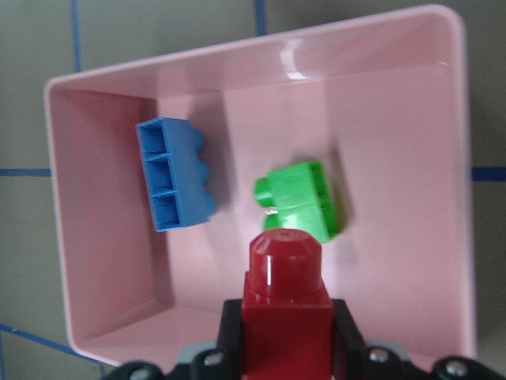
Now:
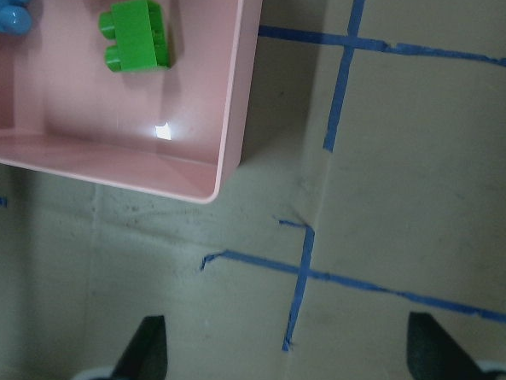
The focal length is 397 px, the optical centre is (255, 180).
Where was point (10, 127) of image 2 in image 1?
[172, 307]
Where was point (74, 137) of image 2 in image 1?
hidden
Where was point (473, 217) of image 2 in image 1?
out of view
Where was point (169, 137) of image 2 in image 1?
hidden
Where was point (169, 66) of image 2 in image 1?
[339, 231]
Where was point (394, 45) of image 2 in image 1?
out of view
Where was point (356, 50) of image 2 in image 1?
out of view
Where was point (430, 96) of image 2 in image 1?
out of view
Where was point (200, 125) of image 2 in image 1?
[392, 302]
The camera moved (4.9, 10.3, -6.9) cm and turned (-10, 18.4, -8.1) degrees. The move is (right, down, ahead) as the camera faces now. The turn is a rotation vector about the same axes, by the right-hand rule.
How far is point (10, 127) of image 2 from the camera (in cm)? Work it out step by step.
In image 1: (172, 307)
Lens distortion: small
Without the rotation = (172, 307) rotated by (10, -18.4, 8.1) degrees = (16, 222)
Shift in y = 222 − 127 = 95 px
Pixels from centre = 222 − 180 = 42 px
Depth = (focal length × move down − pixels from centre × move ahead) ÷ shift = (397 × 10.3 − 42 × (-6.9)) ÷ 95 = (4089.1 − (-289.8)) ÷ 95 = 4378.9 ÷ 95 = 46.1 cm
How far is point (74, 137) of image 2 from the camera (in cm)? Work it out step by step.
In image 1: hidden, so can't triangulate
Depth by eye ≈ 45.2 cm
